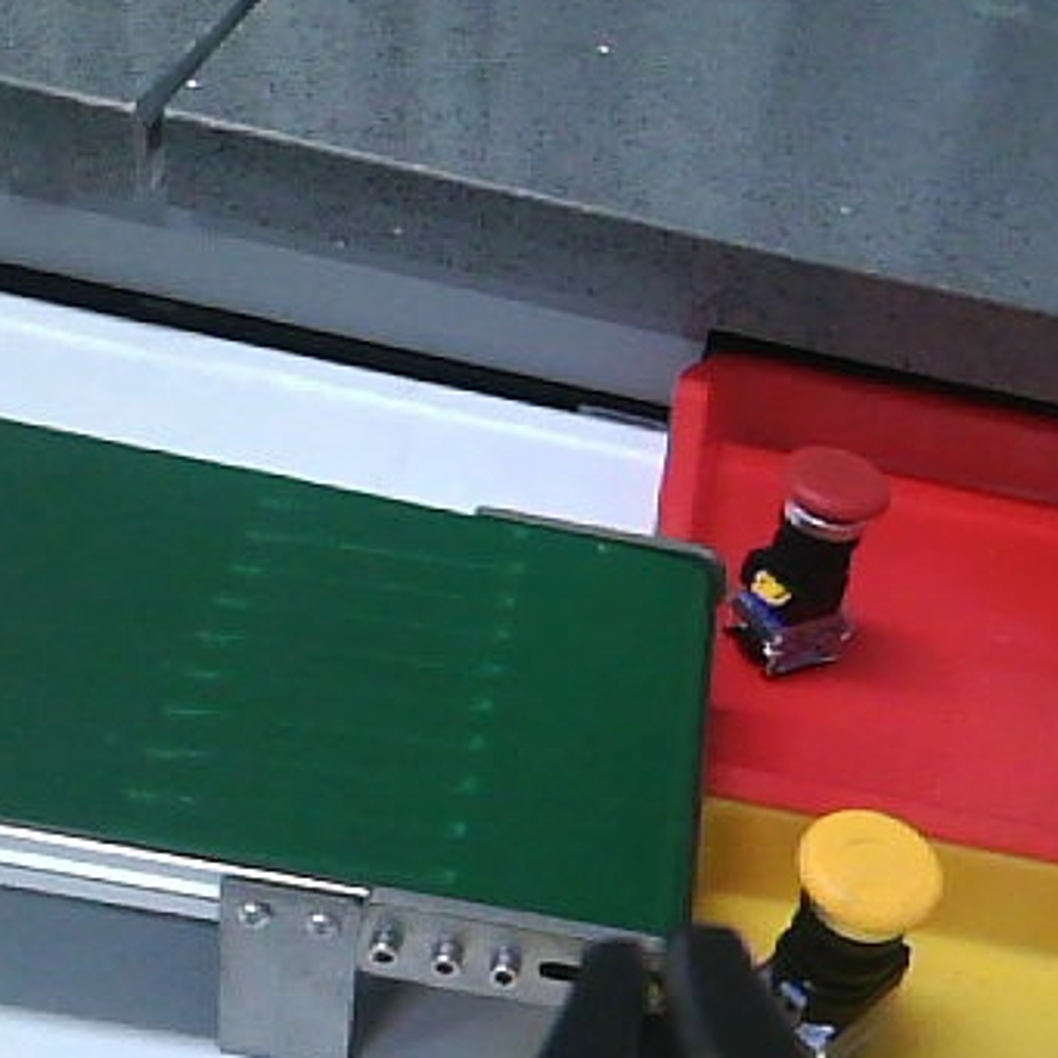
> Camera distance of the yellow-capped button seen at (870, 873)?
0.381 m
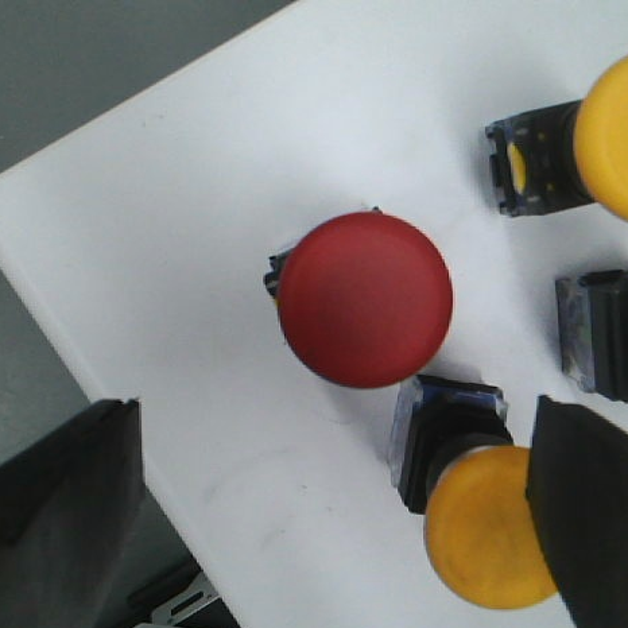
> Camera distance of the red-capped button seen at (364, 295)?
0.142 m
